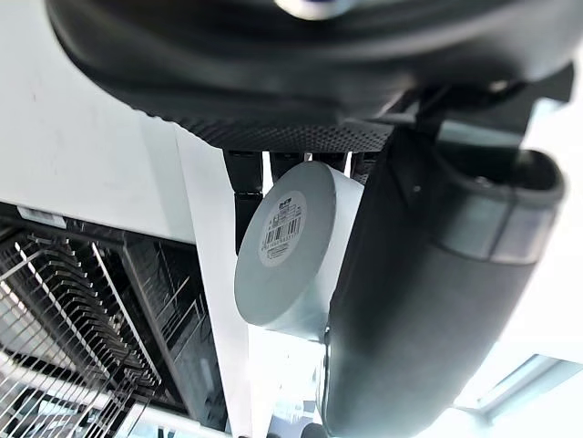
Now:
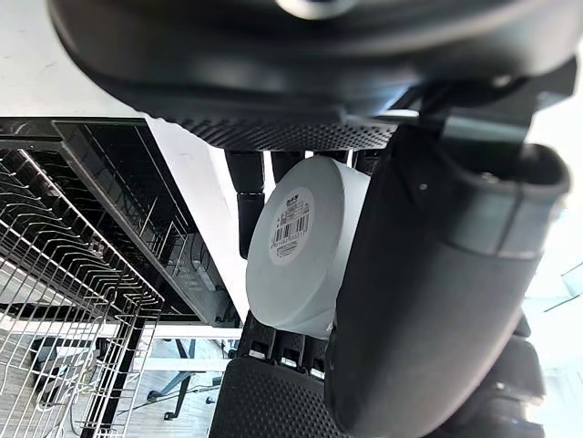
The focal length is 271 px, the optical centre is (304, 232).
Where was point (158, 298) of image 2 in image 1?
[155, 380]
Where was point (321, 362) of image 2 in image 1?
out of view
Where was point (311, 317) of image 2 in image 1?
moved
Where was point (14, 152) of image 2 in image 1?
[81, 240]
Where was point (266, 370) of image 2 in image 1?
out of view
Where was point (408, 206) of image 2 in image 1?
on the gripper
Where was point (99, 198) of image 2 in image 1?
[138, 291]
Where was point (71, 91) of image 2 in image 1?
[148, 217]
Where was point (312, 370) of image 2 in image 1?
out of view
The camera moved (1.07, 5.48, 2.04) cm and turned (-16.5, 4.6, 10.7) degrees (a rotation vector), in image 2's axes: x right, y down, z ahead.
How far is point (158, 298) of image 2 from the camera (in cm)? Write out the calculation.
Match in image 1: (155, 380)
Lens distortion: small
Corrected for the turn = (155, 380) rotated by (16.5, -4.6, -10.7) degrees = (167, 319)
Disparity in y = 319 − 298 = 21 px
Pixels from centre = 319 − 232 = 87 px
Depth = (focal length × move down − pixels from centre × move ahead) / disparity = (271 × 5.48 − 87 × 2.04) / 21 = (1485.08 − 177.48) / 21 = 1307.6 / 21 = 62.3 cm
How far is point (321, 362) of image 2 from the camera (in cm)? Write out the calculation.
Match in image 1: out of view, so can't triangulate
Depth ≈ 14.7 cm
